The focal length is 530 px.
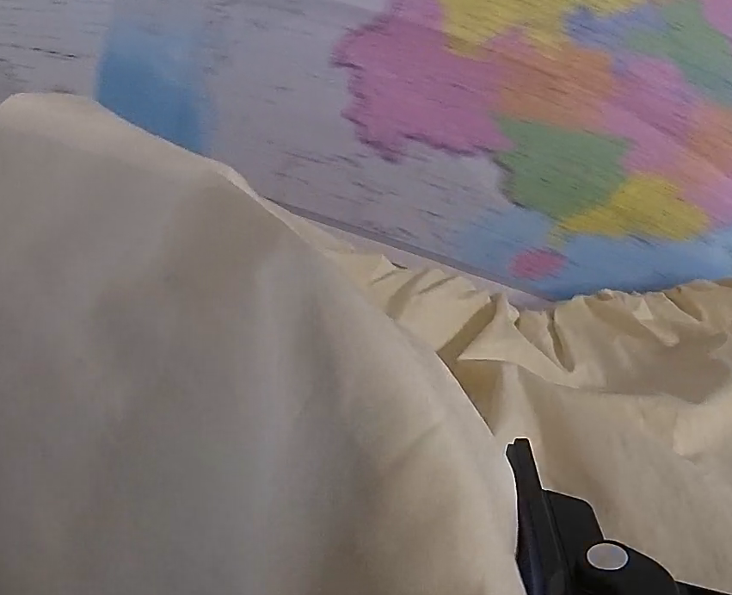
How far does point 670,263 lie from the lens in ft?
1.118

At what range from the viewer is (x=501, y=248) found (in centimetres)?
35.7

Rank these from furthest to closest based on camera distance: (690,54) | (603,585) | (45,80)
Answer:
(45,80)
(690,54)
(603,585)

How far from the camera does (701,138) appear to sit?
29.0 centimetres

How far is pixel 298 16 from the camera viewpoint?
296 millimetres

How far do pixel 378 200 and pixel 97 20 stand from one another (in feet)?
0.819

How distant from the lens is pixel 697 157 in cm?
29.7

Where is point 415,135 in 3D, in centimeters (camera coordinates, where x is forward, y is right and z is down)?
(32.5, 2.9, -10.3)

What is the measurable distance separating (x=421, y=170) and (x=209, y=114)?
0.493 feet

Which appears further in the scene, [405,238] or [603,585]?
[405,238]

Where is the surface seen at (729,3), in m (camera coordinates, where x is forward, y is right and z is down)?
(0.239, 0.217, -0.194)

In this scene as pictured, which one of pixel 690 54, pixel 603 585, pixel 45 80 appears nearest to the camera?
pixel 603 585

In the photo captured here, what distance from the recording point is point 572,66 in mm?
285

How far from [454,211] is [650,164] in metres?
0.137

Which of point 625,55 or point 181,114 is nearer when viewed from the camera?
point 625,55

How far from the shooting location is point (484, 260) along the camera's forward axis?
363mm

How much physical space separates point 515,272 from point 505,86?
0.132 meters

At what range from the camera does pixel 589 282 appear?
0.359 metres

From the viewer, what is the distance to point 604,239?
1.116ft

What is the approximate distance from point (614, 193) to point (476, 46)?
5.26 inches

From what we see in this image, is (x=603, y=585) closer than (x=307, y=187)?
Yes

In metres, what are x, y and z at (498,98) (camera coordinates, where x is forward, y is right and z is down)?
(0.304, 0.078, -0.124)

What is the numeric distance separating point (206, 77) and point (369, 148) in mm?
122
